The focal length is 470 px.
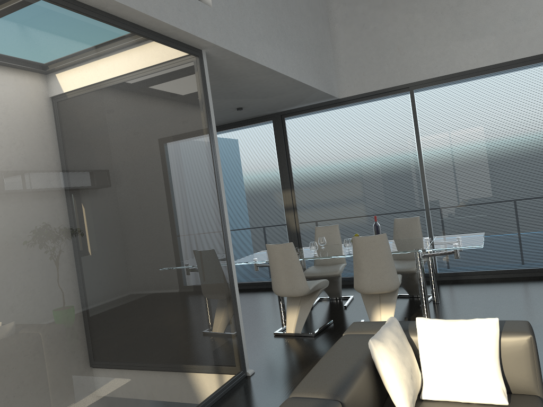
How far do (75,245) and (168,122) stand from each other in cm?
120

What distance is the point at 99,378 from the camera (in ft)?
8.28

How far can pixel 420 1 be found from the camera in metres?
6.22

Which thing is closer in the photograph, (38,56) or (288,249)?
(38,56)

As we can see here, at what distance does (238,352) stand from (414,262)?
244 centimetres

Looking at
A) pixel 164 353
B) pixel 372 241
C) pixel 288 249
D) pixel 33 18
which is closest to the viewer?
pixel 33 18

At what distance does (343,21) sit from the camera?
6671mm

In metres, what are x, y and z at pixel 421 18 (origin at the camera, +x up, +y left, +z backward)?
(2.45, -1.98, -6.23)

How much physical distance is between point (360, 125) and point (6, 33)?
512cm

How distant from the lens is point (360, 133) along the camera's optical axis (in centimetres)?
670

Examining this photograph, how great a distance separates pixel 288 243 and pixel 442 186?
273 cm

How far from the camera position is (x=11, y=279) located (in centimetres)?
214

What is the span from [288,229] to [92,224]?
4.84 meters

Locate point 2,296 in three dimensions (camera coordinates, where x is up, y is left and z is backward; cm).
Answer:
(-41, 120, -209)

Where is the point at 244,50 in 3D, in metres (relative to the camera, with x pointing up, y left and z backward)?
(1.37, 0.24, -4.20)

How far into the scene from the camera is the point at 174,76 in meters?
3.46

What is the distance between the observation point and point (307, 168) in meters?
7.09

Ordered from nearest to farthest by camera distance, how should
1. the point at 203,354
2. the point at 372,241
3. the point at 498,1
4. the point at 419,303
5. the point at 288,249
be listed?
the point at 203,354
the point at 372,241
the point at 288,249
the point at 419,303
the point at 498,1

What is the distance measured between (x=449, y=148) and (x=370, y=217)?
4.64ft

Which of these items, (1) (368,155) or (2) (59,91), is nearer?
(2) (59,91)

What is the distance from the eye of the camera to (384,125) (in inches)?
257

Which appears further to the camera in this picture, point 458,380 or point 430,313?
point 430,313

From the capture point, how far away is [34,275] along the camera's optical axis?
7.38ft
